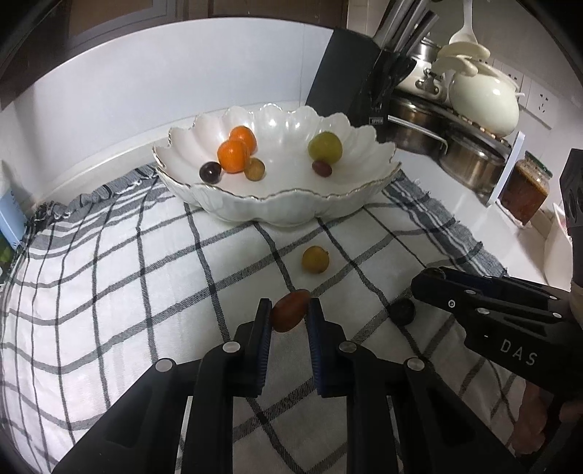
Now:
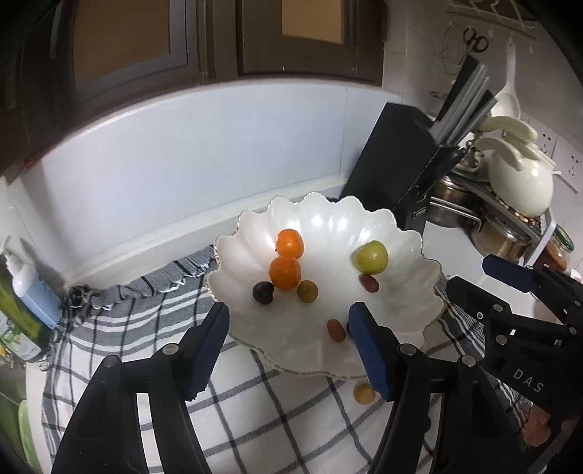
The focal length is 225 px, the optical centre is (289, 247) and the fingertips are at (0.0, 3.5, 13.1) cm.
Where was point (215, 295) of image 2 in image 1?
[163, 170]
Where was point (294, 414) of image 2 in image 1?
[227, 284]
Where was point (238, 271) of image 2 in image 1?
[188, 156]
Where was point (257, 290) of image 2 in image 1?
[203, 169]
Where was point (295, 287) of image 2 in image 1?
[243, 169]
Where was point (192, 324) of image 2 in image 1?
[139, 211]
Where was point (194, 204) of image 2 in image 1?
[158, 116]
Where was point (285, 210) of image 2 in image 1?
[240, 115]
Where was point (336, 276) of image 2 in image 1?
[289, 164]
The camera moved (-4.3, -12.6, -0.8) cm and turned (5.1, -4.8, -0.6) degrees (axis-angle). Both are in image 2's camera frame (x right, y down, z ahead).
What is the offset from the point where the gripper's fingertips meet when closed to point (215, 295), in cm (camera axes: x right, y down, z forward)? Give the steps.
Same point in image 1: (163, 170)
Lens distortion: too large to triangulate
Depth ≈ 22.2 cm
Right of the camera ≈ -7.6 cm
Down from the camera ≈ 5.0 cm
Offset = (right, down, depth) − fingertips = (-7.6, 5.0, 22.2) − (0.0, 3.5, 13.1) = (-7.6, 1.5, 9.1) cm
If I closed now, would that point be between the fingertips? no
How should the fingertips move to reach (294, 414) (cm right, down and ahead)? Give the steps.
Same point in image 1: (227, 284)
Lens distortion: too large to triangulate
Depth ≈ 18.4 cm
Right of the camera ≈ 0.6 cm
Down from the camera ≈ 17.1 cm
Offset = (right, down, depth) − fingertips = (0.6, 17.1, 18.4) − (0.0, 3.5, 13.1) = (0.6, 13.6, 5.3) cm
If I closed now, would that point be between the fingertips? no
